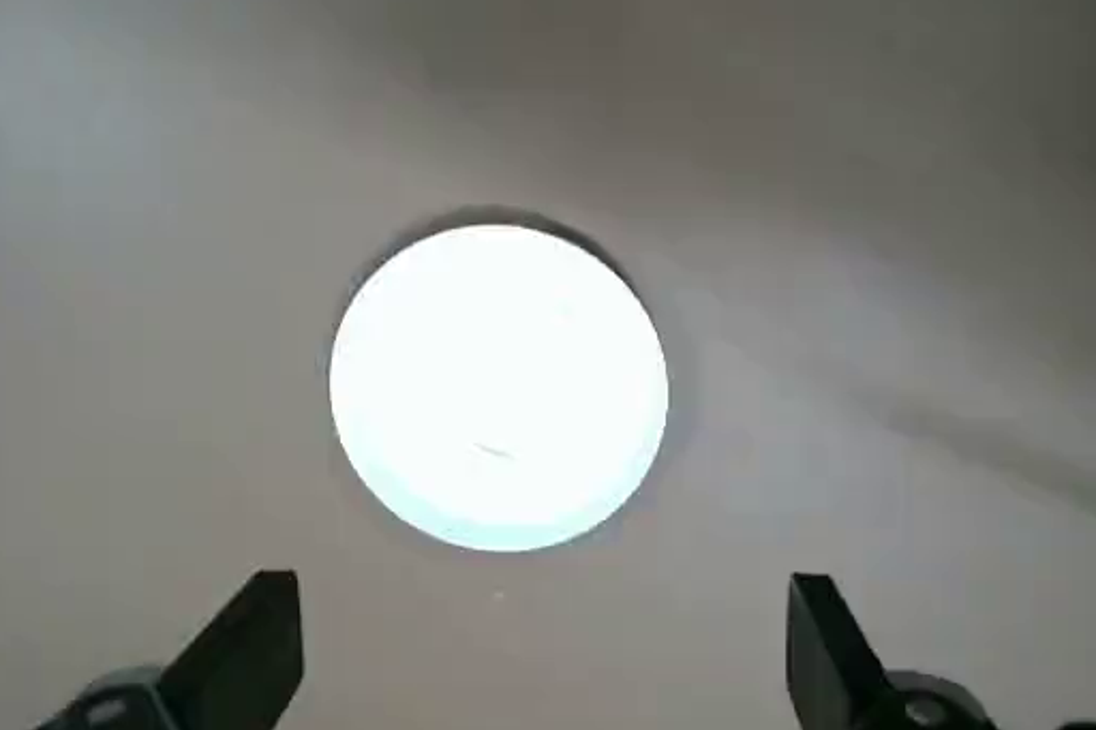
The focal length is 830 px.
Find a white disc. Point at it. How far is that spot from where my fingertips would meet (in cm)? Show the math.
Where the fingertips would meet: at (548, 587), depth ≈ 15.6 cm
White disc: at (499, 382), depth ≈ 46.5 cm
Ahead = object depth − fingertip depth = 46.5 − 15.6 = 30.9 cm
Right of the fingertips ≈ -4.3 cm
Down from the fingertips ≈ -1.5 cm
Total distance = √(ahead² + right² + down²) = √(30.9² + (-4.3)² + (-1.5)²) = 31.2 cm
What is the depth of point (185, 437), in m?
0.48
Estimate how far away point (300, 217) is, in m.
0.46
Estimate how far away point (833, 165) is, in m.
0.44
